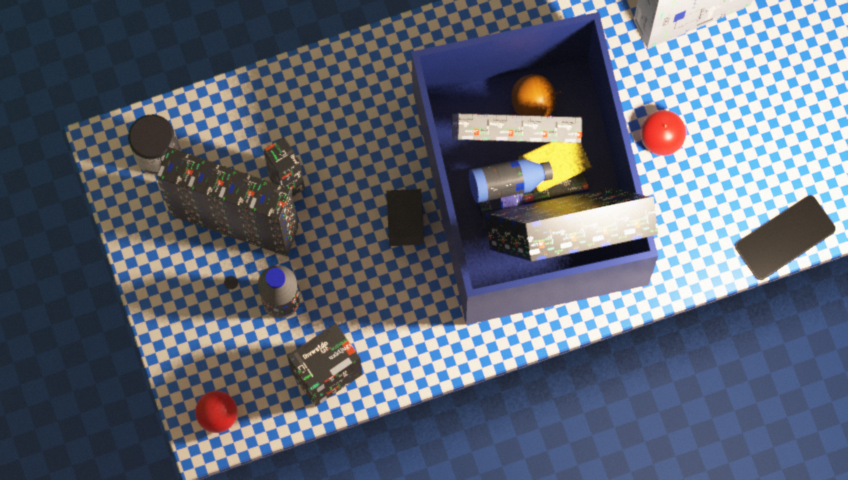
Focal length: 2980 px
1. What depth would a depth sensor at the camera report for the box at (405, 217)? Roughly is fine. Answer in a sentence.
I'd estimate 4.7 m.
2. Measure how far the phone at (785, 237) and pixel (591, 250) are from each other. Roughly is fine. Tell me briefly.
About 0.3 m apart.
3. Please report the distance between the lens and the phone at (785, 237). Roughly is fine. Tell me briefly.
Close to 4.8 m.
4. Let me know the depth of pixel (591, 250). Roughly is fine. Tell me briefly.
4.8 m.
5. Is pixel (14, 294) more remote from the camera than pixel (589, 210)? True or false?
true
